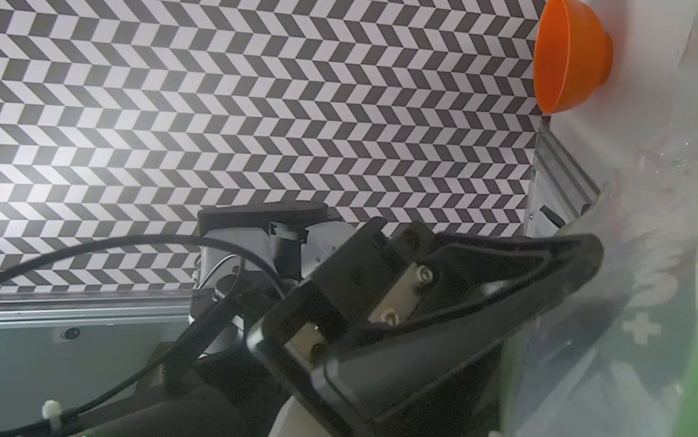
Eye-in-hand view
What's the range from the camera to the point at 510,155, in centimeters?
65.1cm.
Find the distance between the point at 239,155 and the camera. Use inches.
25.9in.
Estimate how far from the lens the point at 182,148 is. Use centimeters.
65.4cm.
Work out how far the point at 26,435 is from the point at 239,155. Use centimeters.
48.4cm.
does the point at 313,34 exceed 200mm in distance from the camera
Yes.
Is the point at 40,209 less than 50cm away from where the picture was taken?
No.
